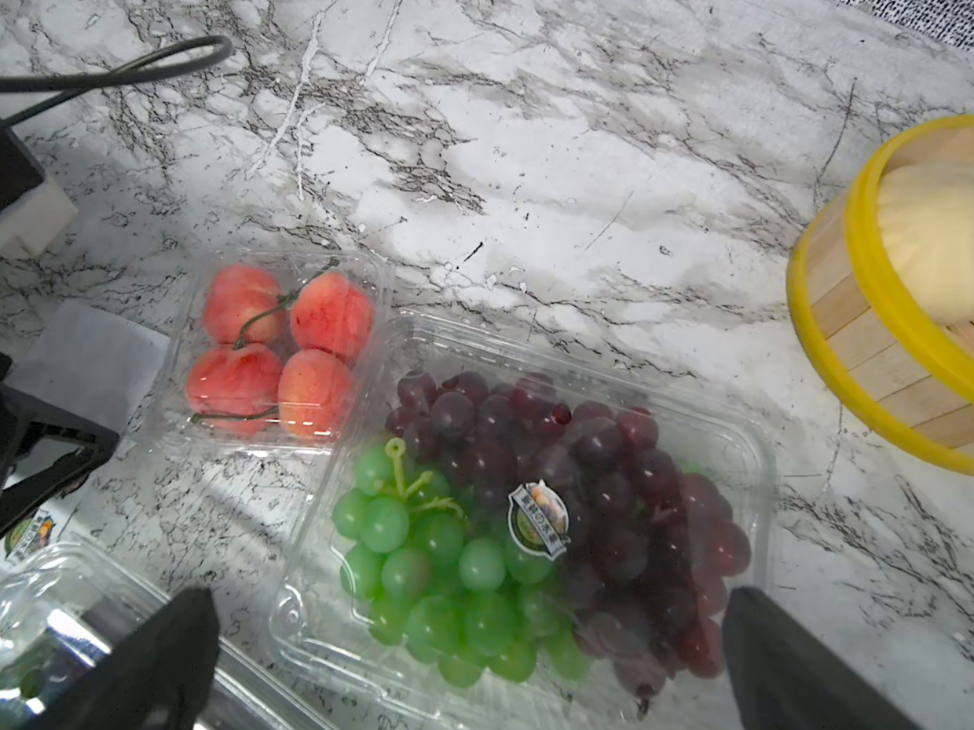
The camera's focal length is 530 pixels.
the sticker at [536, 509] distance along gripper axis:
8cm
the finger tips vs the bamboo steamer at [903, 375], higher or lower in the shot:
lower
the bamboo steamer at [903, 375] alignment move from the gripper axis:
20cm to the right / 4cm down
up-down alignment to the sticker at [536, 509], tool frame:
5cm down
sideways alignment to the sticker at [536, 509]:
2cm to the right
